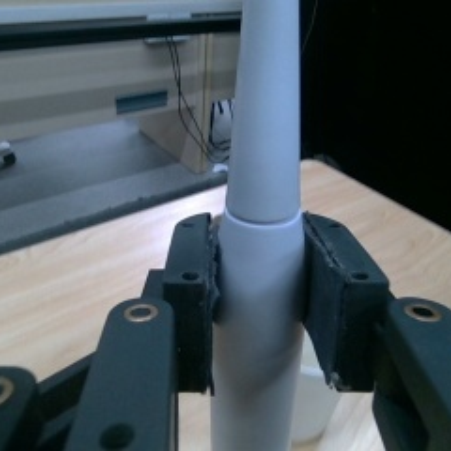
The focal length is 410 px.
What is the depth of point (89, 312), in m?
0.408
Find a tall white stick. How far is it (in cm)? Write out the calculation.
Pixel: (256, 322)
Edge pixels: (223, 224), (301, 227)
Span in pixels = sqrt((301 - 223)**2 + (227 - 224)**2) = 78 px
Physical span ~ 1.8 cm
Depth = focal length * physical span / span in pixels = 410 * 1.8 / 78 = 9.5 cm
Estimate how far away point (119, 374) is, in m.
0.056
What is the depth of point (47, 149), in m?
1.988
